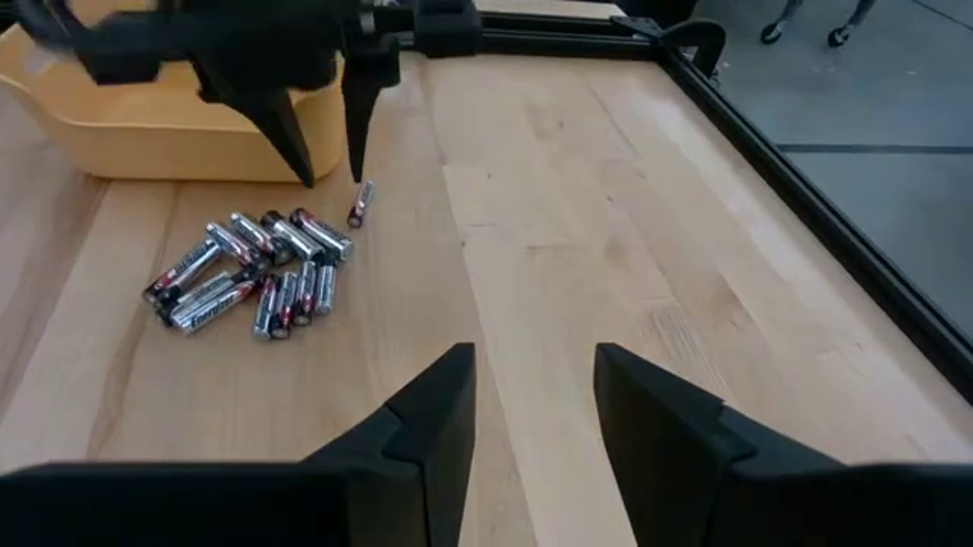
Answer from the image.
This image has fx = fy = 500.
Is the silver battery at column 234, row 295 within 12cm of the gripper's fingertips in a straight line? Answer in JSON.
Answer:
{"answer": false}
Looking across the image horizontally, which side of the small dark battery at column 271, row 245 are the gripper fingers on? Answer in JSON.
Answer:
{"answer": "right"}
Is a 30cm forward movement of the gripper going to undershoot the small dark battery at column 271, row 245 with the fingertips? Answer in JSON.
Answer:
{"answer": false}
